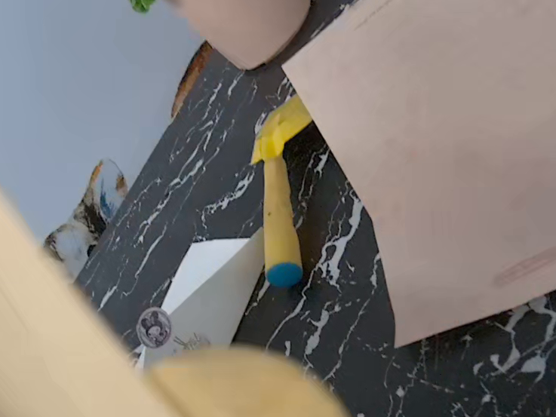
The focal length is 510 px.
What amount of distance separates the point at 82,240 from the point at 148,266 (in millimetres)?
239

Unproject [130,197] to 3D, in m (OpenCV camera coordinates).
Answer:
(-0.187, -0.009, 0.643)

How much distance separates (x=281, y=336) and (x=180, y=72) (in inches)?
20.86

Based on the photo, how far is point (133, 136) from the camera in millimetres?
735

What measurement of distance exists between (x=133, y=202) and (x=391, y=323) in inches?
16.76

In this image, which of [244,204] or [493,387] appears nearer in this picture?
[493,387]

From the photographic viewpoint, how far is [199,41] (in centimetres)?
78.5

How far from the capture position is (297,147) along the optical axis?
0.447 meters

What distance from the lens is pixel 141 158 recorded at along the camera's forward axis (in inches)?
29.44

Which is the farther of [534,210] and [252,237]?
[252,237]

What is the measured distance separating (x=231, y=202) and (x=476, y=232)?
244 millimetres

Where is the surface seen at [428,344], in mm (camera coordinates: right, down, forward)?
(78, 67, 257)

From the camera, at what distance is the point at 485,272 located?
0.846 feet

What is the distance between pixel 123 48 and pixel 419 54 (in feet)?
1.721

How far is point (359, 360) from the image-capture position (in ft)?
0.910

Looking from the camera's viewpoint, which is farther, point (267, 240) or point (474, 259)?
point (267, 240)

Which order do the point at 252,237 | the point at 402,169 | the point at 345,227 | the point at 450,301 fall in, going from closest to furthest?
the point at 450,301 < the point at 402,169 < the point at 345,227 < the point at 252,237

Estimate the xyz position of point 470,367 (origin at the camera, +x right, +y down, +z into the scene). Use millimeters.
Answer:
(91, 71, 234)

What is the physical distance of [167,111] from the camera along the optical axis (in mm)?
764

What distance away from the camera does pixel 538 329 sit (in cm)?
22.6

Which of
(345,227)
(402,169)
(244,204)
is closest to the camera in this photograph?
(402,169)

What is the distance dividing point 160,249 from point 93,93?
289 mm

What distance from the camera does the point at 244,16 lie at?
536 millimetres
